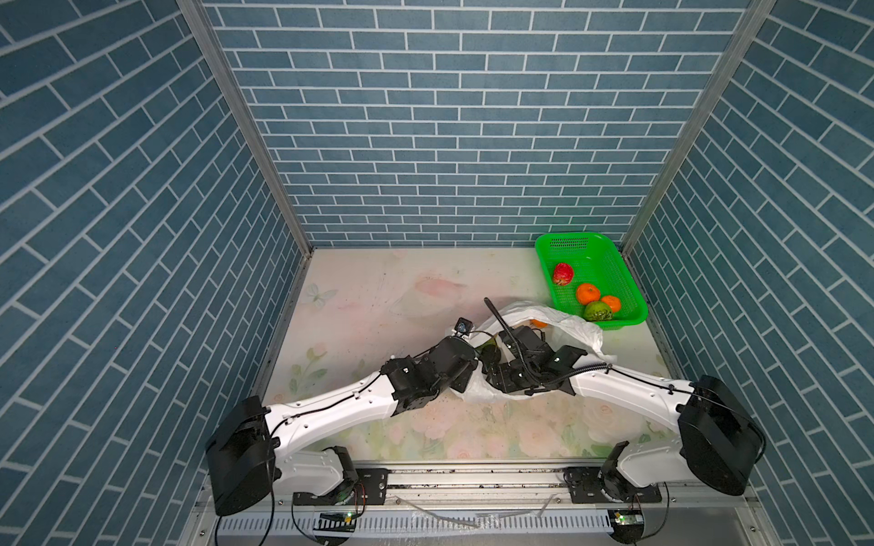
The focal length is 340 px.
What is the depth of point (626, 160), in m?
1.008
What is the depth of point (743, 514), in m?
0.732
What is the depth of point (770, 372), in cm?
70.5
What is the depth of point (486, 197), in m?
1.115
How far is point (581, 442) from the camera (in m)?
0.819
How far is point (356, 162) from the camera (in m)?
1.007
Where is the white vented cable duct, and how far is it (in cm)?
(486, 523), 71.3 cm
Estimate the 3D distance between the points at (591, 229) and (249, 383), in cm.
120.1
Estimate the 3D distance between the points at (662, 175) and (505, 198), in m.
0.481
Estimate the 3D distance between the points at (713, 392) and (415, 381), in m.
0.430
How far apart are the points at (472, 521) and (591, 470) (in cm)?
29.3
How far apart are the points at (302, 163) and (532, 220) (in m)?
0.772
